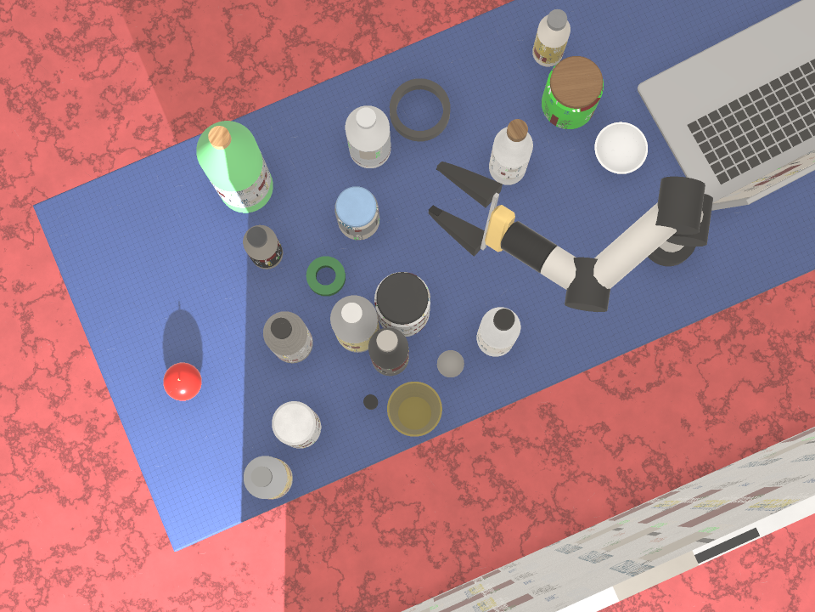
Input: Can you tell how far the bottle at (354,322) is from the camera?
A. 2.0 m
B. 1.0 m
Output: A. 2.0 m
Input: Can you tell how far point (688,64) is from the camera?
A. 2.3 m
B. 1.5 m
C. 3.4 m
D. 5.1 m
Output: A. 2.3 m
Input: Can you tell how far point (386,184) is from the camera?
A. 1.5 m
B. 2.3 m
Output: B. 2.3 m
